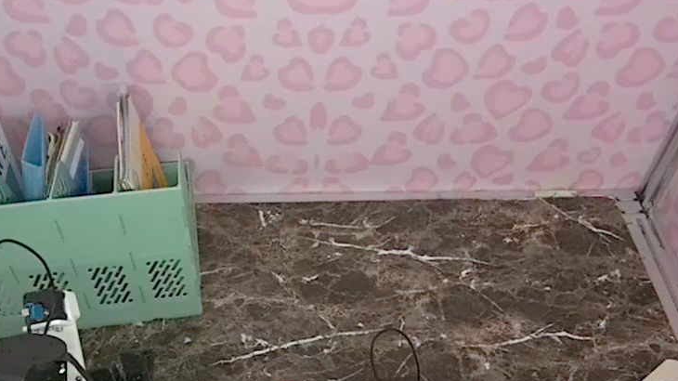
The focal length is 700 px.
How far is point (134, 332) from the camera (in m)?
1.06
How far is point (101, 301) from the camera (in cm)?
102.5
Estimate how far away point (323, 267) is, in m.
1.14
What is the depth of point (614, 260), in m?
1.14
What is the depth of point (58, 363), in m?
0.55
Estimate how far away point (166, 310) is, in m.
1.04
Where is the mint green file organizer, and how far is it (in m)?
(129, 254), 0.954 m
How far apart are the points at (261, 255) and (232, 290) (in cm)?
8.5
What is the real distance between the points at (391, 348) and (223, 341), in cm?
25.3
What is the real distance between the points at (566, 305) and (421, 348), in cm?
25.0
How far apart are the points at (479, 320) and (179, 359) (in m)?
0.46
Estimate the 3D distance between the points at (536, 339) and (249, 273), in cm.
45.7
